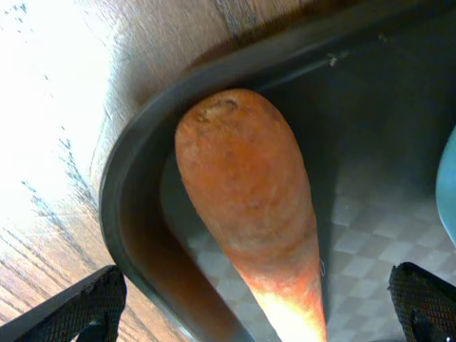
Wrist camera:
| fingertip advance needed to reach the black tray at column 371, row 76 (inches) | 0.7 |
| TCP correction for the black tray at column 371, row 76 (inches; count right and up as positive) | [1.3, 2.3] |
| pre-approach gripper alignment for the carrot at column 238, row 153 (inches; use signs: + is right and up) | [-0.1, 1.7] |
